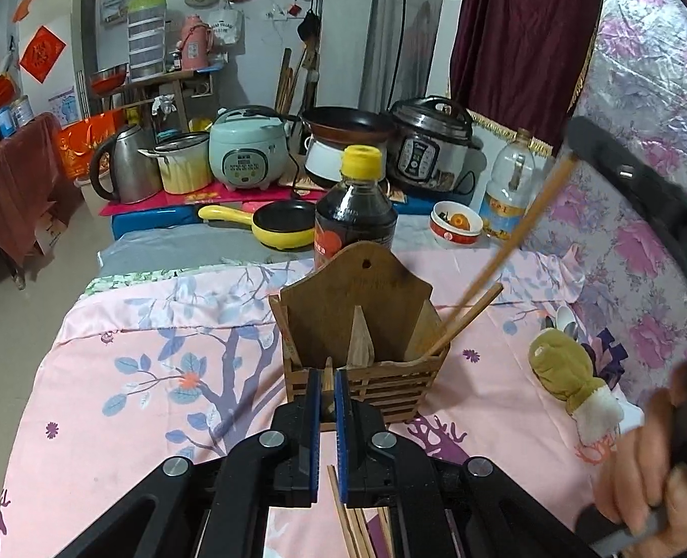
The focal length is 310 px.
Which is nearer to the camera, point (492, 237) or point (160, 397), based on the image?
point (160, 397)

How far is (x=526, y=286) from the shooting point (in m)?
0.554

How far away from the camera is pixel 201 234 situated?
2.069 ft

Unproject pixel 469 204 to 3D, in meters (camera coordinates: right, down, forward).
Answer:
(0.409, -0.246, 0.925)

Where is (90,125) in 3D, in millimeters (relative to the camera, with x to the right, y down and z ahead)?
(-1370, -890, 1118)

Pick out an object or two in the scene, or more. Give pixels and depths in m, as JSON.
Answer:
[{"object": "wooden utensil holder", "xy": [362, 342], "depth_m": 0.261}, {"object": "pink floral cloth", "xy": [136, 362], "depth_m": 0.341}, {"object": "yellow-green mitten", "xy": [563, 367], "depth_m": 0.348}]

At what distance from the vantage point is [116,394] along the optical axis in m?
0.296

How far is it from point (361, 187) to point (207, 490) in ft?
0.792

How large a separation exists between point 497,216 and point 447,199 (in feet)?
0.849

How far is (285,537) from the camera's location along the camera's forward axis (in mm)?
211

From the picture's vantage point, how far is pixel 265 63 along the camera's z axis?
1729 mm

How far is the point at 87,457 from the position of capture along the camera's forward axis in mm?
220

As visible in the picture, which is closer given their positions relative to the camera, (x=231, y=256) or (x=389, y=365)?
(x=389, y=365)

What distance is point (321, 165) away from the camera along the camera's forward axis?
2.517 feet

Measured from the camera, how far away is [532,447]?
0.967 ft

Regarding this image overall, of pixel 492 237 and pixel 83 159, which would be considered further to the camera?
pixel 83 159

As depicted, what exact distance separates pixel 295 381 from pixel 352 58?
2128 millimetres

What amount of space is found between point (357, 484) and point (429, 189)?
2.855 feet
